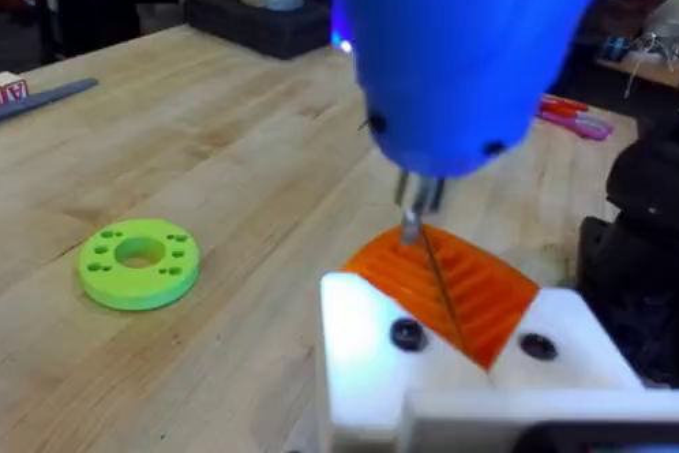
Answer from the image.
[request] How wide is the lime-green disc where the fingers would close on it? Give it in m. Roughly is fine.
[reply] Somewhere near 0.09 m.
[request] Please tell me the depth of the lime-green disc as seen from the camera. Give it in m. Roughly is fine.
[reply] 0.40 m from the camera.
